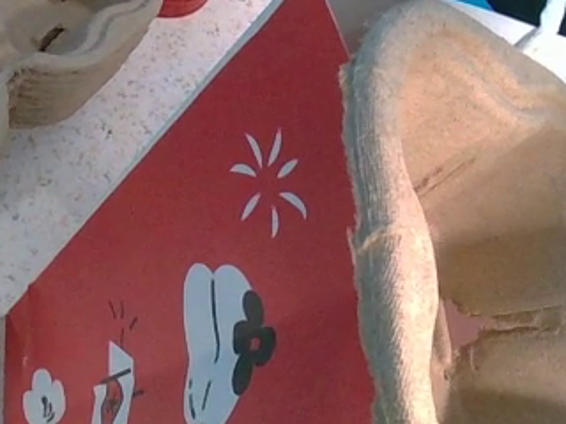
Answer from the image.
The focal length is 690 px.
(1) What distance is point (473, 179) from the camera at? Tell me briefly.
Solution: 15.8cm or so.
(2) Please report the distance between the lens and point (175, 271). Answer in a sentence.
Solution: The camera is 15.3cm from point (175, 271).
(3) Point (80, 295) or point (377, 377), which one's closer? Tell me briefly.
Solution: Should be point (377, 377).
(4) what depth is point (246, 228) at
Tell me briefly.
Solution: 12.9cm, roughly.
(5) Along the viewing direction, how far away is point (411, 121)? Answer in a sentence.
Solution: I'd estimate 13.3cm.
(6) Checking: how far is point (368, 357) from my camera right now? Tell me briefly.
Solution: Estimated at 9.4cm.
